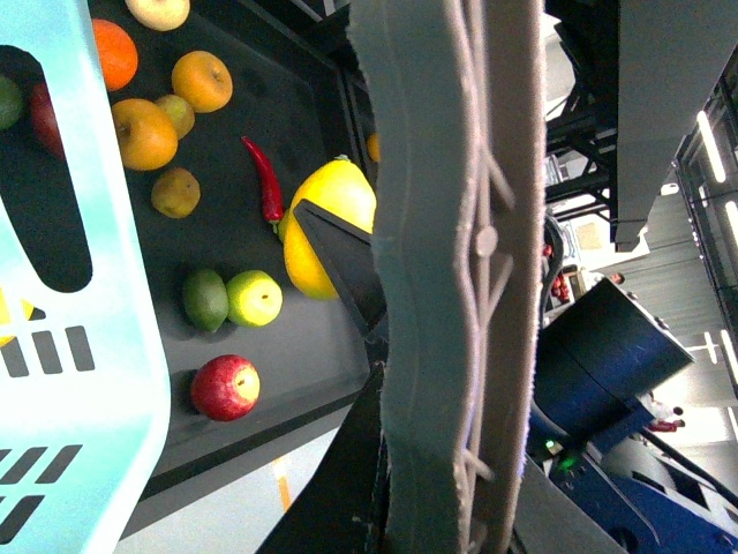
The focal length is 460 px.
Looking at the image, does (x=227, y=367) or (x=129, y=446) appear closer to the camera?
(x=129, y=446)

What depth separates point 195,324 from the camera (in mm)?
582

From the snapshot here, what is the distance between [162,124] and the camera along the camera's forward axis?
524mm

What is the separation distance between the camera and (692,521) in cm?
19.7

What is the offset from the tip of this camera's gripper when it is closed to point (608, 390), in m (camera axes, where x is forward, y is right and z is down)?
(0.120, 0.108, 0.031)

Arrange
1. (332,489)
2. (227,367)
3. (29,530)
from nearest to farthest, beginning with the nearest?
1. (332,489)
2. (29,530)
3. (227,367)

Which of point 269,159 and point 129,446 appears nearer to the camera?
point 129,446

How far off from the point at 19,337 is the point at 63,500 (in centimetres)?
10.0

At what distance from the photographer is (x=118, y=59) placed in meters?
0.508

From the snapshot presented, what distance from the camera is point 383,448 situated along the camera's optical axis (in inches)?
2.82

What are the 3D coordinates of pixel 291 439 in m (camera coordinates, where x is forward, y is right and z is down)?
(0.636, -0.107, 0.217)

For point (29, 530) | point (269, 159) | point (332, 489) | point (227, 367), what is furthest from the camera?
point (269, 159)

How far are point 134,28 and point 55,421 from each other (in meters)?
0.580

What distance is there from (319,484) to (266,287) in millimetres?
575

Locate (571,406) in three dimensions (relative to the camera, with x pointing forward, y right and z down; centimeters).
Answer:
(22.5, 10.0, 6.1)

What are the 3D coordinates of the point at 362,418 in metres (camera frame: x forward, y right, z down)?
(0.078, -0.001, 0.023)

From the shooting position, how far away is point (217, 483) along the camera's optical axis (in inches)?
20.30

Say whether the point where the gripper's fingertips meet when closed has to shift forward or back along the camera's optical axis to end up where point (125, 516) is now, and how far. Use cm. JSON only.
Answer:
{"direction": "forward", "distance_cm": 9.4}

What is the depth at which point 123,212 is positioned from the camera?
0.201 metres

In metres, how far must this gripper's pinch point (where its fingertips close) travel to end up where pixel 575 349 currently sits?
0.161

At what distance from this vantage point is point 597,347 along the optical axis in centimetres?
22.6

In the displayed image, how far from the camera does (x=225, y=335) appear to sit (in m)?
0.625

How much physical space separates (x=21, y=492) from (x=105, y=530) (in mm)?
54

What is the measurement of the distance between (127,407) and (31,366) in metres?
0.066

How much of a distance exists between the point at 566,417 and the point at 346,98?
0.910 meters

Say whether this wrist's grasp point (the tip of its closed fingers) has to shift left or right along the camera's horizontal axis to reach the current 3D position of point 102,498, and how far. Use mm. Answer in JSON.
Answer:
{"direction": "left", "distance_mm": 122}

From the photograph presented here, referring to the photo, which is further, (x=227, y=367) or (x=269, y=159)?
(x=269, y=159)
